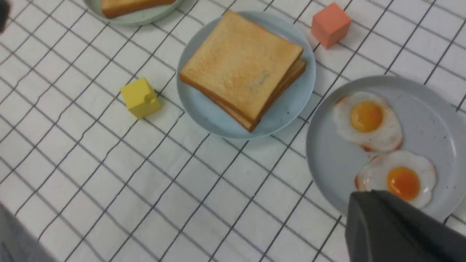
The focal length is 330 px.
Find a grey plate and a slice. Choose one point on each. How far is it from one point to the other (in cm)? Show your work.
Grey plate: at (432, 126), depth ≈ 40.5 cm
Slice: at (240, 63), depth ≈ 41.5 cm
Difference in the image plane ≈ 24.8 cm
Depth difference = 41.5 − 40.5 = 1.0 cm
Straight-line distance = √(difference in the image plane² + depth difference²) = √(24.8² + 1.0²) = 24.8 cm
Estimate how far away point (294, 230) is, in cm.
38.8
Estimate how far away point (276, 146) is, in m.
0.42
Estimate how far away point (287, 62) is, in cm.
41.1
